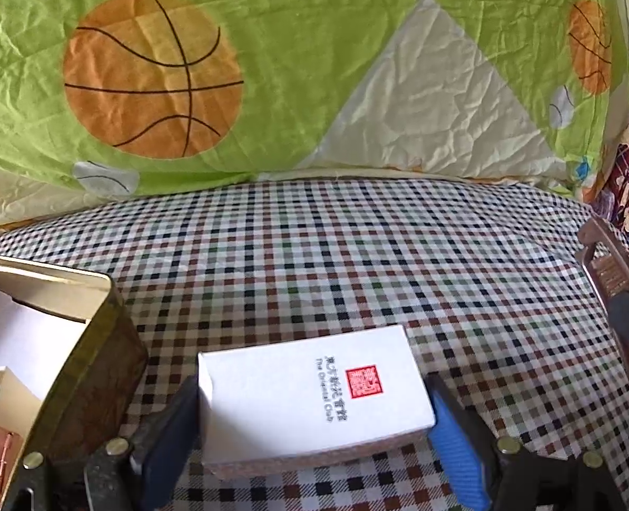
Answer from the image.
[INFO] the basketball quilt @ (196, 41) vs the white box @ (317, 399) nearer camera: The white box
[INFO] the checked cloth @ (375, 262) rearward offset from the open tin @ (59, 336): 8.0 cm
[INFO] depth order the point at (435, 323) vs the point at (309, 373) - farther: The point at (435, 323)
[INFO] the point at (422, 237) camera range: 26.1 cm
